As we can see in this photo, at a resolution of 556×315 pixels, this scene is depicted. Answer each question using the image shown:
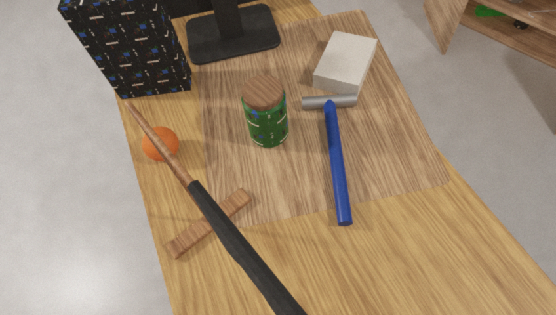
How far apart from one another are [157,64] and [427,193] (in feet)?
1.871

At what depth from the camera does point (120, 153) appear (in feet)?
5.351

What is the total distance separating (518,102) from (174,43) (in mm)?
1607

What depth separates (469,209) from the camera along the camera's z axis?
577mm

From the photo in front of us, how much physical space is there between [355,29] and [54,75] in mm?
1840

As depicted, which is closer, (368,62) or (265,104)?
(265,104)

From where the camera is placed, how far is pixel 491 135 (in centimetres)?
152.0

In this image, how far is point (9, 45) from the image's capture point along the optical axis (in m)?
2.123

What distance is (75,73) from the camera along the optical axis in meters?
1.946

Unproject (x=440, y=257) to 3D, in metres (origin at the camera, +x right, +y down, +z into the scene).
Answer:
(0.254, 0.157, 0.541)

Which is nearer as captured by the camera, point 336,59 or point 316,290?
point 316,290

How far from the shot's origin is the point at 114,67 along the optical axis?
691 millimetres

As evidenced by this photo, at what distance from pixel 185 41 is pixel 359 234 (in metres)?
0.624

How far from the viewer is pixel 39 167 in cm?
162.8

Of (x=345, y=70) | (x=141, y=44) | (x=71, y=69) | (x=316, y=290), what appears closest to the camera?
(x=316, y=290)

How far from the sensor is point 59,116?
1.785 metres

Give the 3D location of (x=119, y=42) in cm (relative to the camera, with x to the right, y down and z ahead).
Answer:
(-29.6, -21.4, 64.4)
